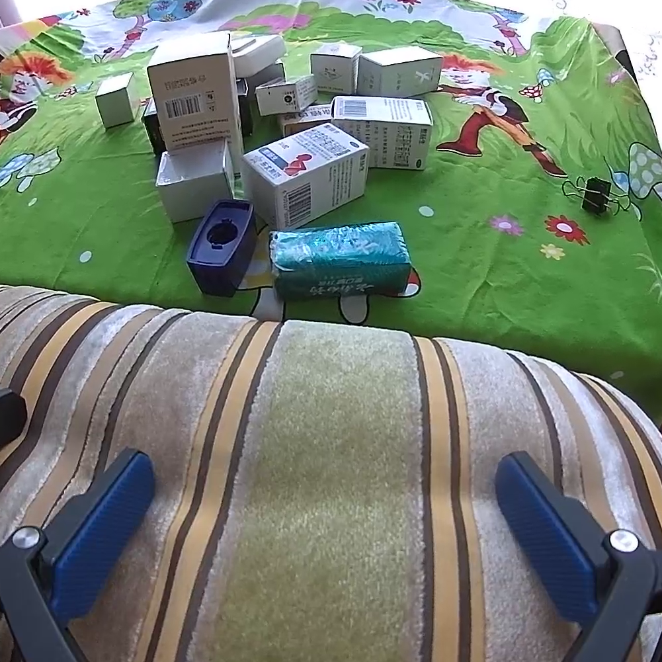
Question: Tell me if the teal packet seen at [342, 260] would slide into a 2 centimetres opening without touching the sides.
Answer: No.

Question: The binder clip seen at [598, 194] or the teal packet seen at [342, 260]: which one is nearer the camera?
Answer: teal packet

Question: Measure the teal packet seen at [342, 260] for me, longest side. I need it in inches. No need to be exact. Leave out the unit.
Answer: 3

